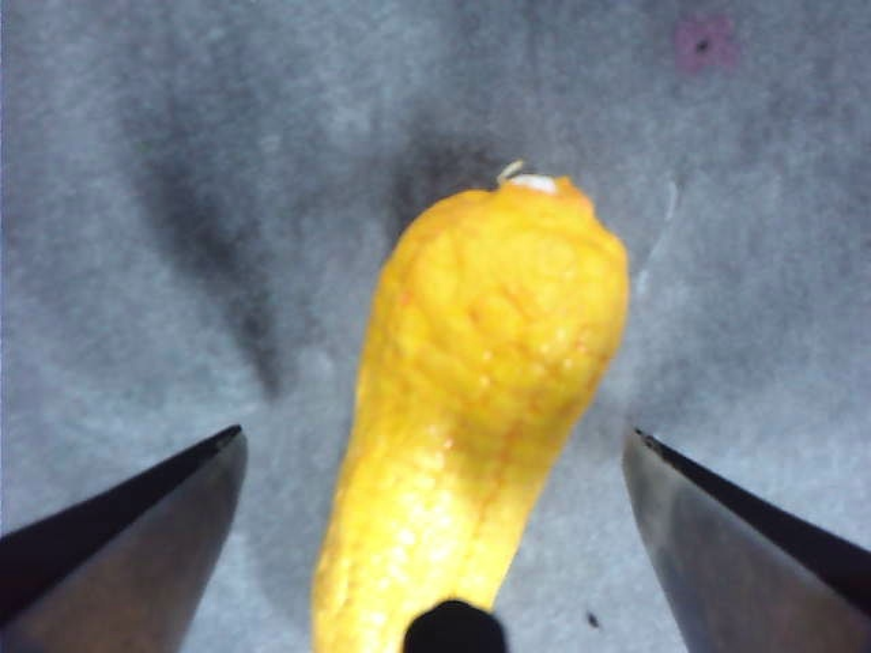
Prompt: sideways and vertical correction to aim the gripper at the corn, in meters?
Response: 0.004 to the right, 0.024 up

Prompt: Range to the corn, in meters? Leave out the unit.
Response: 0.098

